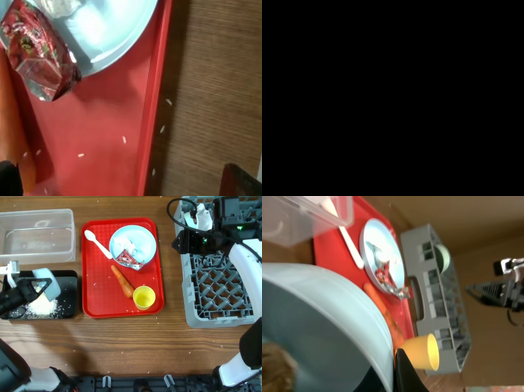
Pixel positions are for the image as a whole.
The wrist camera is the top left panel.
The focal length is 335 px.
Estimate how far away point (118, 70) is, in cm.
29.1
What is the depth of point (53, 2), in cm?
28.7
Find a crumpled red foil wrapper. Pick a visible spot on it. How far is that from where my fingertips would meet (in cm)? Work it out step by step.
Where the fingertips would meet: pixel (116, 178), depth ~ 9.5 cm
Crumpled red foil wrapper: pixel (36, 51), depth ~ 29.8 cm
Forward = object depth - fingertip depth = 29.8 - 9.5 = 20.3 cm
Right of the fingertips ~ -7.2 cm
Down from the fingertips ~ -3.9 cm
Distance = sqrt(forward**2 + right**2 + down**2) = sqrt(20.3**2 + (-7.2)**2 + (-3.9)**2) = 21.9 cm
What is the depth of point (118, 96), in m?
0.29
